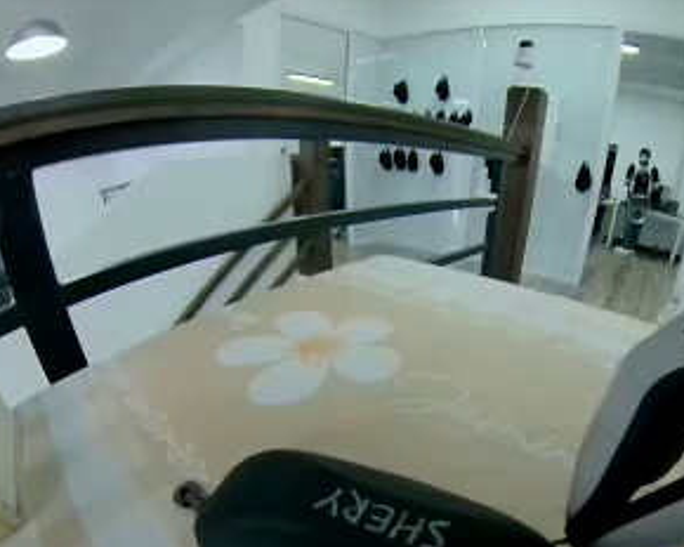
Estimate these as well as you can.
From the point at (626, 215), how far is the point at (262, 102) (cm)? Roughly is fine. Answer in a sentence.
Answer: As the crow flies, the point at (626, 215) to the point at (262, 102) is 487 cm.
Estimate the true distance between the point at (213, 288) and the point at (137, 244). (in cm) Roughly is fine. Answer in a sentence.
Answer: Measured point to point, the point at (213, 288) and the point at (137, 244) are 47 cm apart.
So how much further back is the point at (626, 215) than the point at (284, 236), then (cm)? Roughly is fine. Answer in a sentence.
Answer: In this image, the point at (626, 215) is behind the point at (284, 236) by roughly 306 cm.
Distance from camera to the point at (137, 244): does it exceed 80 cm? Return a boolean.
Answer: True
Is the point at (656, 189) out past 200 cm from the camera? Return a boolean.
Answer: True
